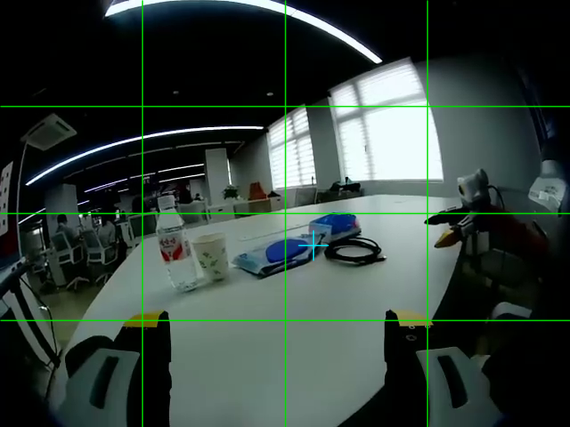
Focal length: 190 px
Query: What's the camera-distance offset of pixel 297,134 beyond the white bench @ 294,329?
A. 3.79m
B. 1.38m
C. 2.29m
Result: A.
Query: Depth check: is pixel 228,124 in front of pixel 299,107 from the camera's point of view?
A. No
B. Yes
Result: A.
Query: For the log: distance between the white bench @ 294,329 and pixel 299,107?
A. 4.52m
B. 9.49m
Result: A.
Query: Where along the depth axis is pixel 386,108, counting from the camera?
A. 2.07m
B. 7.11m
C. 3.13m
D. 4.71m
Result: A.
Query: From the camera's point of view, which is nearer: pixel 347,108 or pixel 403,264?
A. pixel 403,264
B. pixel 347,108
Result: A.
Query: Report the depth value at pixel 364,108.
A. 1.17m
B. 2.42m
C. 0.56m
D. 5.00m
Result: B.
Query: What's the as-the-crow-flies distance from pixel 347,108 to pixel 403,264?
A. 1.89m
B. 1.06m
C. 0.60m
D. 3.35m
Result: D.
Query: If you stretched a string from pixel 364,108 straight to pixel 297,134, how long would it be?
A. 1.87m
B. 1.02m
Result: A.
